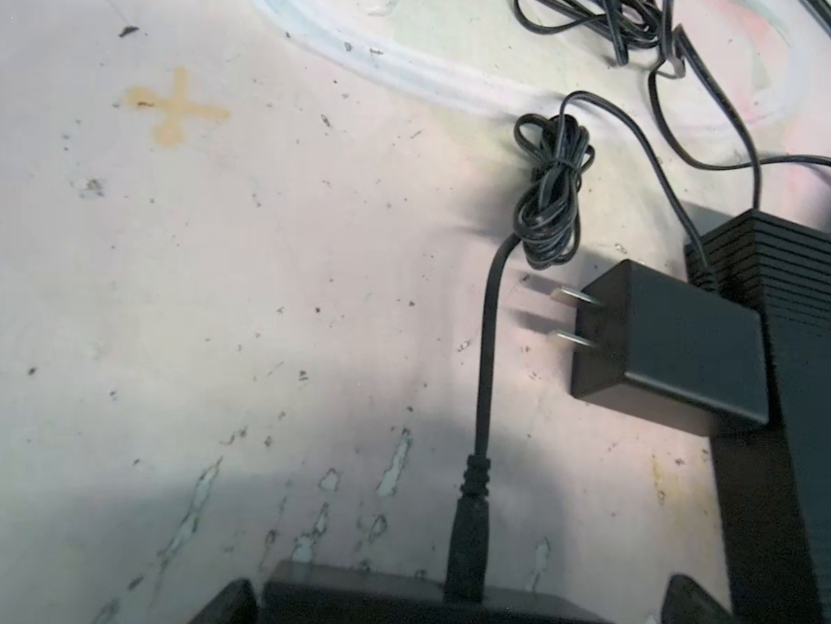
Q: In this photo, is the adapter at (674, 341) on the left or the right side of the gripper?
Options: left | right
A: right
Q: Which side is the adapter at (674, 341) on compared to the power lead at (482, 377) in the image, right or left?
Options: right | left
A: right
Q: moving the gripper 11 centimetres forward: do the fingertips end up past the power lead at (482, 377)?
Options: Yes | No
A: Yes
